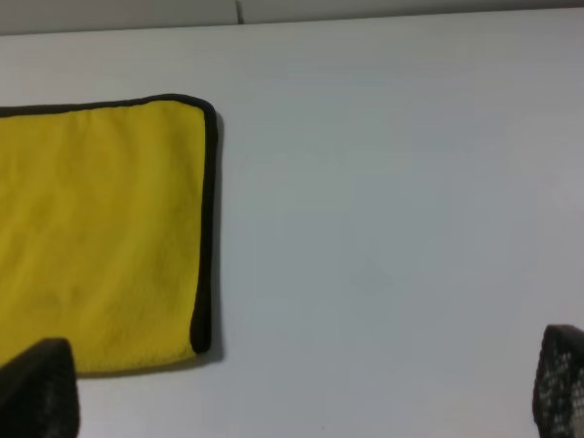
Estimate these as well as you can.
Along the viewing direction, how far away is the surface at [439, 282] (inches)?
Roughly 17.8 inches.
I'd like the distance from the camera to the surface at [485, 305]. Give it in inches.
Roughly 17.2 inches.
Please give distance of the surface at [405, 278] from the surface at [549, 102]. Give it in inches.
Roughly 10.6 inches.
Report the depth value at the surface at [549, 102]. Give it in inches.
Roughly 23.4 inches.
